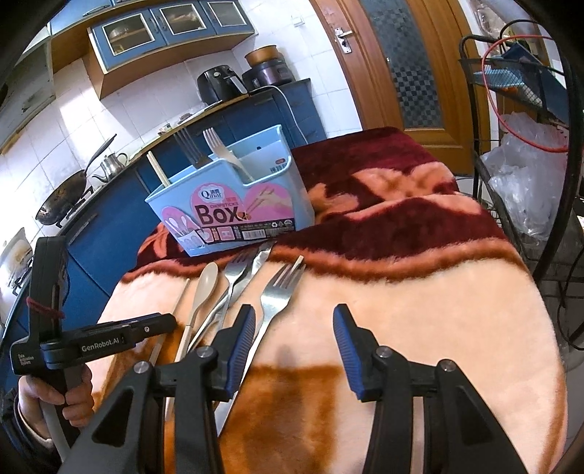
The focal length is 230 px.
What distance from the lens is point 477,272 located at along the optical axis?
120 mm

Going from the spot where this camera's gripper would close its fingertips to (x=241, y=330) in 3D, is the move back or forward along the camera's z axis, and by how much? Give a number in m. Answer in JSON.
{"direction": "back", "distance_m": 0.033}

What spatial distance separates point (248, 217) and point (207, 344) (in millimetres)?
136

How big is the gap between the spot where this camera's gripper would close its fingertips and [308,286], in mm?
50

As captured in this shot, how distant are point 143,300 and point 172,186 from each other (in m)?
0.165

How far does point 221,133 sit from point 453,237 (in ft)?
3.235

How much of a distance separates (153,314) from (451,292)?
0.871ft

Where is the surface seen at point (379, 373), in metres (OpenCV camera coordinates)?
(0.032, 0.044, 0.069)

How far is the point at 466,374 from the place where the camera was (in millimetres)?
82

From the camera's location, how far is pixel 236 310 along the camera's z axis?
0.186 metres

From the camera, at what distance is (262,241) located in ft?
0.827

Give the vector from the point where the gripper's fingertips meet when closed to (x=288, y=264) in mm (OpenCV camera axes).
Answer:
(-4, -26, 72)

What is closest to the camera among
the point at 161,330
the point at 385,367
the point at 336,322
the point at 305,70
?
the point at 385,367

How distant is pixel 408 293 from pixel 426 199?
11.2 cm

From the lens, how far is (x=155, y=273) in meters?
0.302

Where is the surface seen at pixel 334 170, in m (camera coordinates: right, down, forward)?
(0.063, -0.124, 0.315)

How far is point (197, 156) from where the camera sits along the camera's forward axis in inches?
7.61

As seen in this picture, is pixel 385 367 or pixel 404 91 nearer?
pixel 385 367

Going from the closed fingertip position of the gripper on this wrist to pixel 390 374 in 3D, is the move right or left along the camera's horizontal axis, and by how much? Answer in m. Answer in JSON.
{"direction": "right", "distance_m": 0.033}

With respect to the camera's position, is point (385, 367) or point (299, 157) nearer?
point (385, 367)

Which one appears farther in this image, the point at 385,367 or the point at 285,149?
the point at 285,149

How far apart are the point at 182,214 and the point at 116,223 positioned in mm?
609

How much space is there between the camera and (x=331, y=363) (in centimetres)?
12.4

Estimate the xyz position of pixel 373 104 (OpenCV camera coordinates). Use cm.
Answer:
(47.8, -88.6, 105.0)

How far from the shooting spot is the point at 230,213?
233 millimetres

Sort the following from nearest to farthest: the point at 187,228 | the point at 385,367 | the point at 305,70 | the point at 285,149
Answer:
the point at 385,367 → the point at 285,149 → the point at 187,228 → the point at 305,70

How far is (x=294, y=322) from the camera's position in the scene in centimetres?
15.8
